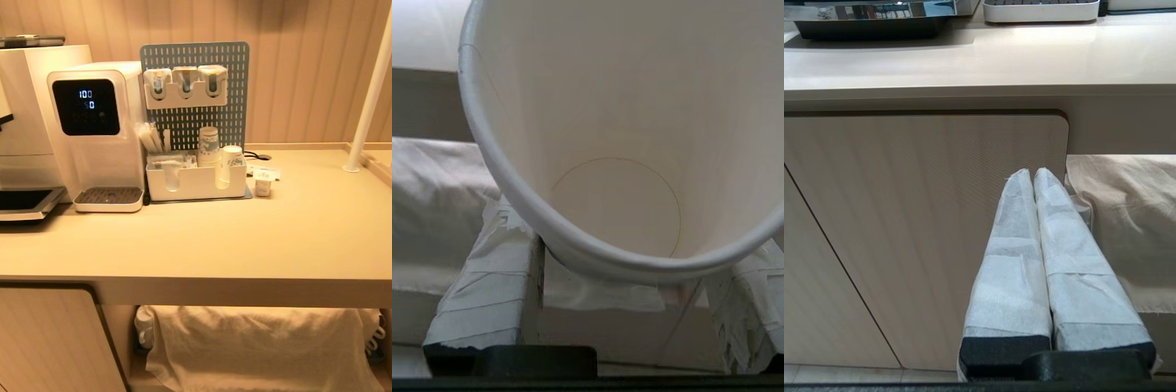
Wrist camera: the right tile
Camera-to-pale cabinet door near (914, 229) range (millimetres)? Digits only.
614

Camera-to-point at (1144, 248) range (millimetres)? Digits only.
736

From the camera, how far is the point at (833, 250) (millimetres)? Digits only.
682

Compute the depth of the point at (951, 149) in camera coordinates. Use millimetres. Digits only.
490

